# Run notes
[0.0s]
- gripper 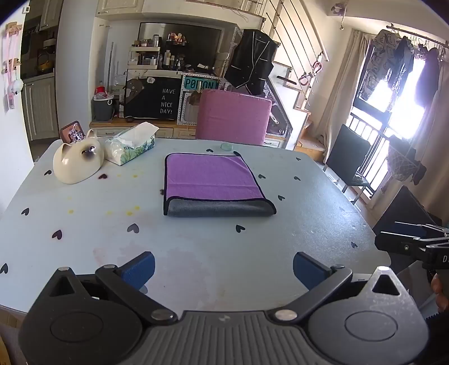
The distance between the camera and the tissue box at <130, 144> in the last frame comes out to two feet.
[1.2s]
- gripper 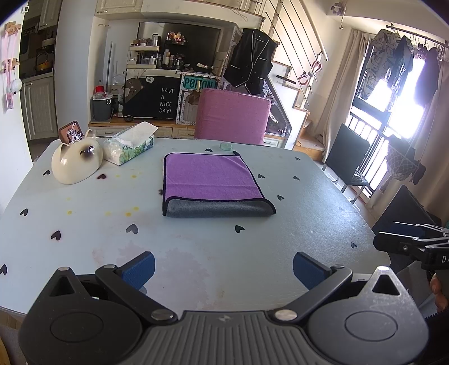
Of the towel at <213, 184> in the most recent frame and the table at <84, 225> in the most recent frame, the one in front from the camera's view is the table.
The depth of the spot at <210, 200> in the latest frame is two feet.
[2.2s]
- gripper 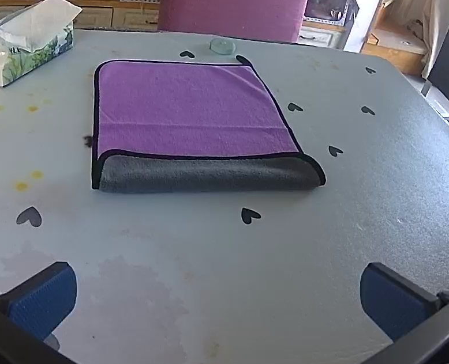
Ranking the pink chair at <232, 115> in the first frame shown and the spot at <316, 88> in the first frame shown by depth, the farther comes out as the spot at <316, 88> in the first frame shown.
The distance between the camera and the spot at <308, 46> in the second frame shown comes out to six feet.
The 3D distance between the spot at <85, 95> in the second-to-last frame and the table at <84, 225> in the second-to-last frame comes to seven feet.
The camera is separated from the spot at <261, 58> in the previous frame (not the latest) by six feet.
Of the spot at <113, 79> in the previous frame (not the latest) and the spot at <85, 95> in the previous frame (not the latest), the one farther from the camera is the spot at <113, 79> in the previous frame (not the latest).
